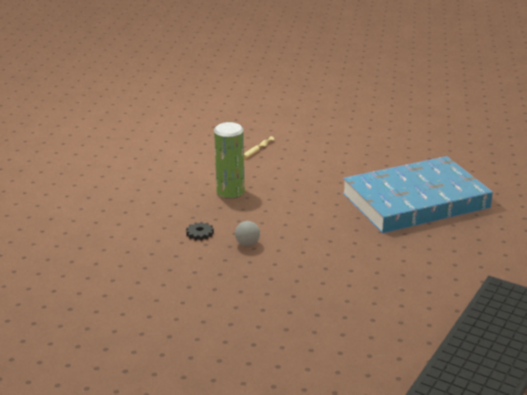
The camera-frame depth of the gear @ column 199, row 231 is 5 feet.
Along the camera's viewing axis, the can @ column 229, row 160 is 5 feet out.
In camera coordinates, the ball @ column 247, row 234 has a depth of 5 feet.
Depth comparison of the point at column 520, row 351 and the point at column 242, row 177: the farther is the point at column 242, row 177.
